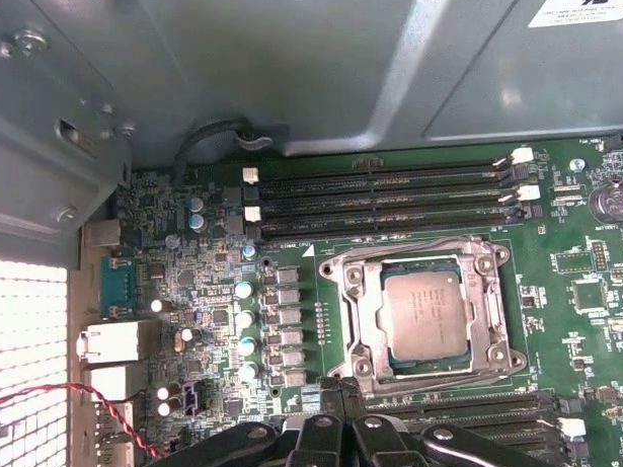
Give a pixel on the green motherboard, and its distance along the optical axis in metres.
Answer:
[221, 290], 0.212 metres

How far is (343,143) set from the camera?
0.217m

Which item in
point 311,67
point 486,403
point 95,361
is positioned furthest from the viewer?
point 486,403

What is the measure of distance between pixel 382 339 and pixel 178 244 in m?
0.118

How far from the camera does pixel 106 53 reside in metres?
0.128

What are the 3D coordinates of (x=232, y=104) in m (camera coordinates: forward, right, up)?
(0.170, -0.034, 0.055)

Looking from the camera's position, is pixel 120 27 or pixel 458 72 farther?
pixel 458 72

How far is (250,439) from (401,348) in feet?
0.389

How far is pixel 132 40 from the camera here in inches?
4.85

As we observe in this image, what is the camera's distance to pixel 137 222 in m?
0.217

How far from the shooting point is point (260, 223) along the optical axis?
20.7 centimetres

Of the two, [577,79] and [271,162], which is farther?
[271,162]

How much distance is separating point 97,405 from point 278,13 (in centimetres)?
18.4

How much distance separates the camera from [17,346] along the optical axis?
144 millimetres

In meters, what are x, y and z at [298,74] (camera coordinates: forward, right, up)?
(0.153, -0.005, 0.061)

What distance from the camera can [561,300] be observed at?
0.213 metres

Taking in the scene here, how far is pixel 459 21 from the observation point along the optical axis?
0.125 meters

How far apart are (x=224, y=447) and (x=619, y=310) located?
22.0 centimetres
